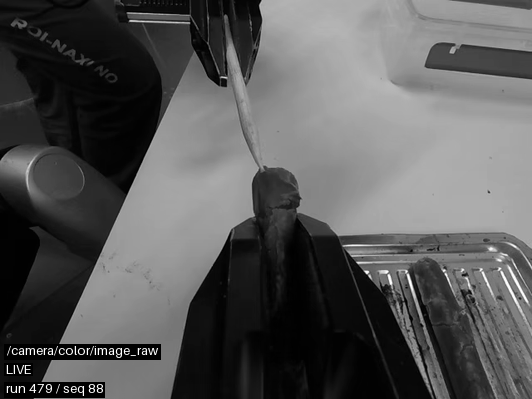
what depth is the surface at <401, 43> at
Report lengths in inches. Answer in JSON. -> {"result_in": 11.5}
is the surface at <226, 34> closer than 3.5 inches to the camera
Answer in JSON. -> {"result": false}
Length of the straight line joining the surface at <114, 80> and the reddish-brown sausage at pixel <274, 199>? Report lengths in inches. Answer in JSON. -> {"result_in": 24.2}
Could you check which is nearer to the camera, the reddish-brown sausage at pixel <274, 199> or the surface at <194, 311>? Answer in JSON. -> {"result": "surface at <194, 311>"}
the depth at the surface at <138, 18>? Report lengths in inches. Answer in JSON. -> {"result_in": 7.3}
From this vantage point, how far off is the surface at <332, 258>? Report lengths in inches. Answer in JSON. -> {"result_in": 2.7}
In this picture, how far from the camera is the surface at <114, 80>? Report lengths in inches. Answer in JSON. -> {"result_in": 23.4}
